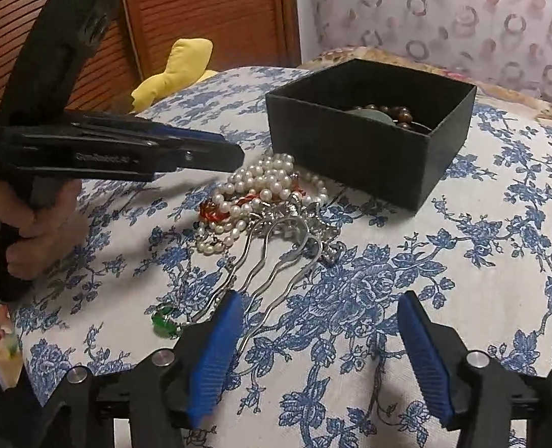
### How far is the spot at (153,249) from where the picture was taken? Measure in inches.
It's about 7.9 inches away.

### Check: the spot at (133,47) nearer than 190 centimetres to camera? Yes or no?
Yes.

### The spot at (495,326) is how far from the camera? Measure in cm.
It's 12.2 centimetres away.

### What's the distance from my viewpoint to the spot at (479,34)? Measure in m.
Approximately 1.357 metres.

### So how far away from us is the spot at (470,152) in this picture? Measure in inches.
About 9.1 inches.

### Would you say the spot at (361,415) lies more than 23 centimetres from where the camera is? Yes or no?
No.

